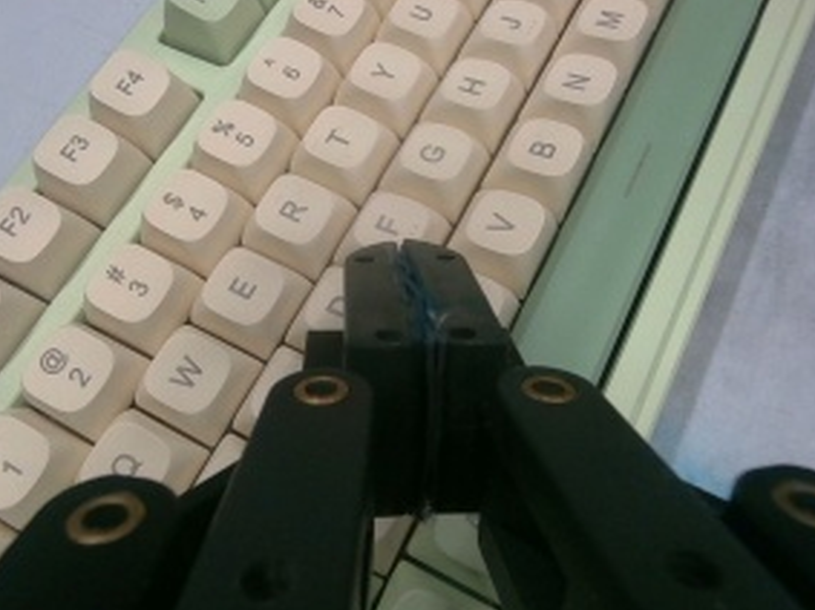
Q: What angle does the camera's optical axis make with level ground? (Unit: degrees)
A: 64 degrees
